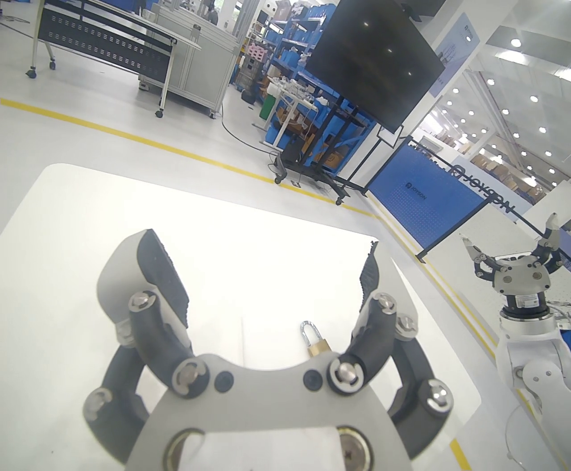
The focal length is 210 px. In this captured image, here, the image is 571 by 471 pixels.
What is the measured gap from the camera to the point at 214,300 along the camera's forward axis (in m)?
0.342

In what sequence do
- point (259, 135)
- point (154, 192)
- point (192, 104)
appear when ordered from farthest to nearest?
point (259, 135)
point (192, 104)
point (154, 192)

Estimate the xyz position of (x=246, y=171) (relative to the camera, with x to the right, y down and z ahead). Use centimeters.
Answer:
(-33.5, -69.7, 233.8)

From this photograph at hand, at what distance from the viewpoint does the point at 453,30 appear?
2.207 m

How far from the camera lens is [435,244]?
9.085 ft

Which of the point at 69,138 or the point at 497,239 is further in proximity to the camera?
the point at 497,239

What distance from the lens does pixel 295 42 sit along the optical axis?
372.6cm

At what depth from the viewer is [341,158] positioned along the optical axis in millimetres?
3243

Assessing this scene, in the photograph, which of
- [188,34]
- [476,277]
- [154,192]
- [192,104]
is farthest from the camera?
[192,104]

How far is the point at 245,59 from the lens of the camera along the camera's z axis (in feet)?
14.510

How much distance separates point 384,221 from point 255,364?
366.2cm

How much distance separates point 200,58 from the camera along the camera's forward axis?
92.45 inches

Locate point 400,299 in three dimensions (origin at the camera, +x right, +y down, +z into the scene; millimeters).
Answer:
(52, 27, 87)

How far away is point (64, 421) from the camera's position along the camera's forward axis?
0.177m

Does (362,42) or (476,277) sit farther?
(476,277)

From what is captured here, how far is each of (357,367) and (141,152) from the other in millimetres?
2053

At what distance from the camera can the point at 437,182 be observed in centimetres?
282.4

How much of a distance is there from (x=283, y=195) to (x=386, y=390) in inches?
84.36

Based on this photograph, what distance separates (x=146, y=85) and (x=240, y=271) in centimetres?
320.0

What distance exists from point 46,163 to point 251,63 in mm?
4739

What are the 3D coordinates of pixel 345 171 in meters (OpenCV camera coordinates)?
(1.092, -1.034, 3.410)

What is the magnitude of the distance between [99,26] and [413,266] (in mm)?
4083
